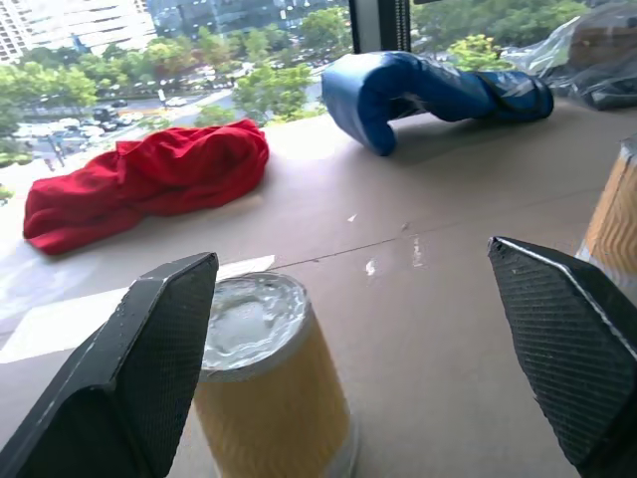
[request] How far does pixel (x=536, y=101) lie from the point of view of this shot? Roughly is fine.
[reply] 0.46 m
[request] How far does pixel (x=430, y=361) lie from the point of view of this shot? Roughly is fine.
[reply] 0.20 m
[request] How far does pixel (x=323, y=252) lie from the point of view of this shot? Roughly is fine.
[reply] 0.30 m
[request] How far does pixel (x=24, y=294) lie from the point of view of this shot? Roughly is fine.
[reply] 0.32 m
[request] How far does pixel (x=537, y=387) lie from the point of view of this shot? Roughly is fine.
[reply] 0.08 m
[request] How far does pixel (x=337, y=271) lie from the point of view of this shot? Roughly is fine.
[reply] 0.28 m
